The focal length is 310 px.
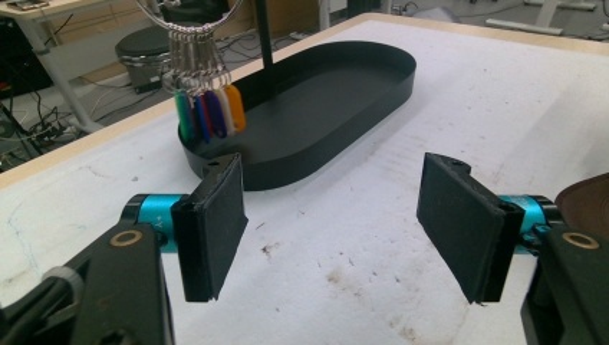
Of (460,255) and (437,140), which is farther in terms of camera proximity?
(437,140)

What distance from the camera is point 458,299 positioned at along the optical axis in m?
0.177

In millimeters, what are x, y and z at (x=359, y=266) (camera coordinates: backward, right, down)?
(-198, 36, 61)

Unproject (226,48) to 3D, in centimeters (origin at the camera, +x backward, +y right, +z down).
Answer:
(-239.1, -59.3, -94.7)

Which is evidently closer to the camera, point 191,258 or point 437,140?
point 191,258

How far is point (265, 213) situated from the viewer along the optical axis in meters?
0.239

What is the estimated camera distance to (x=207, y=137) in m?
0.295

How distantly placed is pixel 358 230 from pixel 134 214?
166mm

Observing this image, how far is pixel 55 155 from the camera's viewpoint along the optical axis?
330 mm

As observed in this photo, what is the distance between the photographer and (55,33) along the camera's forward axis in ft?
4.450

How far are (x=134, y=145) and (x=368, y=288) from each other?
0.278 metres

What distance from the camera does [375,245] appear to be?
0.687 ft

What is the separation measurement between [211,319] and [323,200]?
114 mm

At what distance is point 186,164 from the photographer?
0.968ft

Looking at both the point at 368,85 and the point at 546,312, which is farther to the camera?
the point at 368,85

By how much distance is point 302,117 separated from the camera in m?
0.344

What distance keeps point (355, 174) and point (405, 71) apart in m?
0.195

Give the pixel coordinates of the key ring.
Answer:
(208, 108)

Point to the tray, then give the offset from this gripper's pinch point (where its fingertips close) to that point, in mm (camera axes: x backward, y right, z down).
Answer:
(343, 92), offset (-267, 39, -102)
